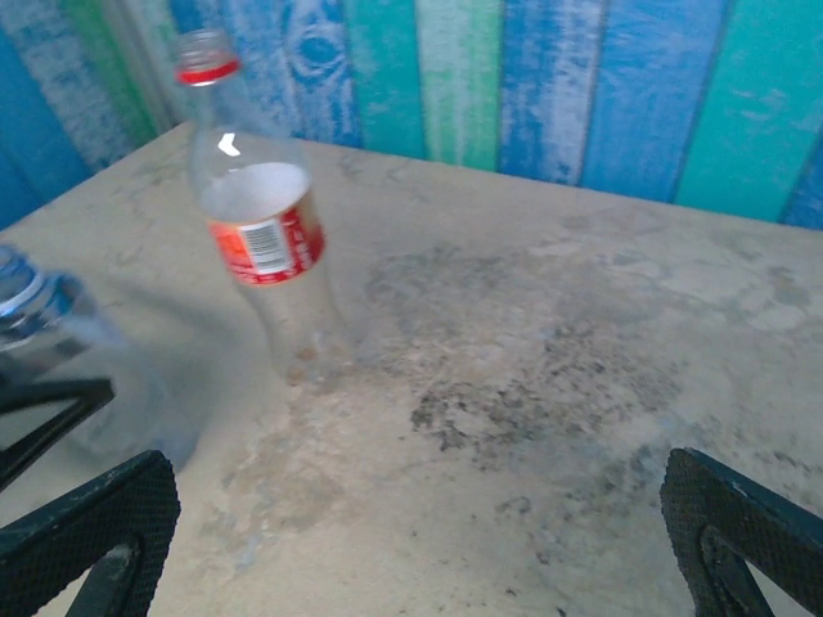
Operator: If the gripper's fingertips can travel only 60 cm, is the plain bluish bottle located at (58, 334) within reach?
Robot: yes
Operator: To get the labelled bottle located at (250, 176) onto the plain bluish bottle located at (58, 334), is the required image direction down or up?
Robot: down
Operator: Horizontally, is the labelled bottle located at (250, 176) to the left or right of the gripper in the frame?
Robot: left
